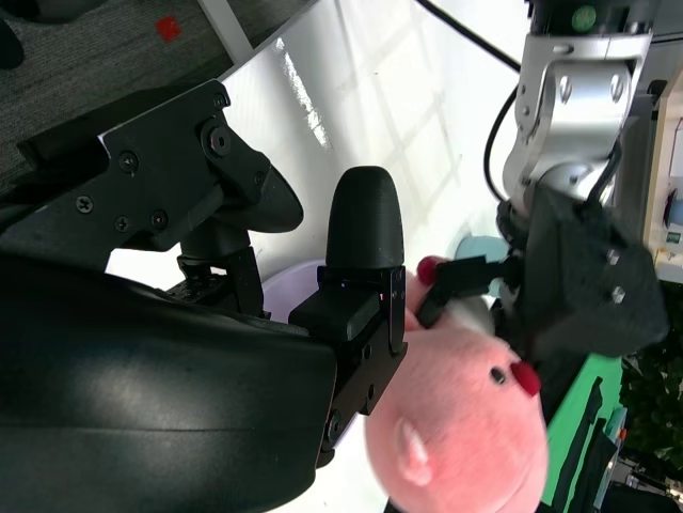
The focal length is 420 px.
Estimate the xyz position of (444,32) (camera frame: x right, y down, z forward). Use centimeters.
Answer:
(11.4, -25.9, 47.7)

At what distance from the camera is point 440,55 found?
0.477 m

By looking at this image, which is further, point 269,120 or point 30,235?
point 269,120

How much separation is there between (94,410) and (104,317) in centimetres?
1.2

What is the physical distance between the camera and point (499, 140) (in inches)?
25.16

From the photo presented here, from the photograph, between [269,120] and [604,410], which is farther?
[604,410]

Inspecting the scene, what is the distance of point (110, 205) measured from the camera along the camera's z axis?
0.071 metres

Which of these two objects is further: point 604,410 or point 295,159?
point 604,410

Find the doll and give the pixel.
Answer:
(460, 428)

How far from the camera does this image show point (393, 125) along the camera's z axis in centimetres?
43.2

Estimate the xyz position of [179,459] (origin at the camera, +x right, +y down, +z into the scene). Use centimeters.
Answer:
(-2.4, 3.0, 6.2)

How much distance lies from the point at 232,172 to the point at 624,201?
2.471 meters

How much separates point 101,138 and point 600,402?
136.6 cm

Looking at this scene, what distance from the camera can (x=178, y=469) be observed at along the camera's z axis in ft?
0.203

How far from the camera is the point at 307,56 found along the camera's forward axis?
0.331 metres

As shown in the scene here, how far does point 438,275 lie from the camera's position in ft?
1.083

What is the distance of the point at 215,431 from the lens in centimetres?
6.6
